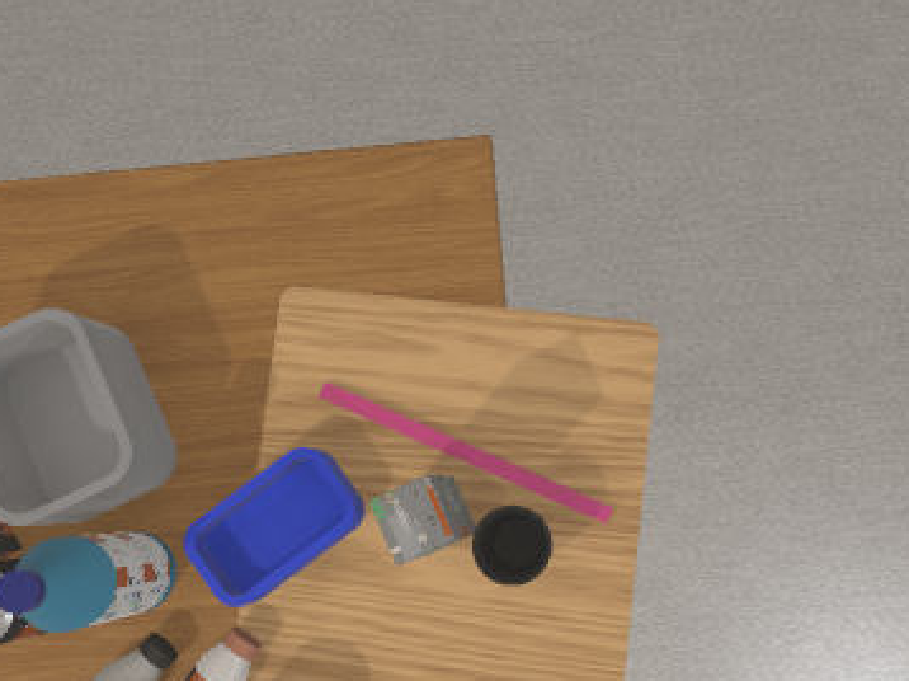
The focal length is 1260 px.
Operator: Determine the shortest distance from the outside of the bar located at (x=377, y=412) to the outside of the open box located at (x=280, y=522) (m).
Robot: 0.040 m
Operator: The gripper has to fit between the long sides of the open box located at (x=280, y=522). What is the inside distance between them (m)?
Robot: 0.064 m
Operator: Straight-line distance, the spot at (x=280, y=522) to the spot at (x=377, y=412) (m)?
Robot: 0.123 m
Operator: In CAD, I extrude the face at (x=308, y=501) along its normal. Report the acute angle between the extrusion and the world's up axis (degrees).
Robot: 0 deg
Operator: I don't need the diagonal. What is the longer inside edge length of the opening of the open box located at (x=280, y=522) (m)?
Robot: 0.120 m
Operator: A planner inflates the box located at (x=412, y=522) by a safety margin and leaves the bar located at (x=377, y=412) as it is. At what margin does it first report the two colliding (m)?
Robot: 0.016 m
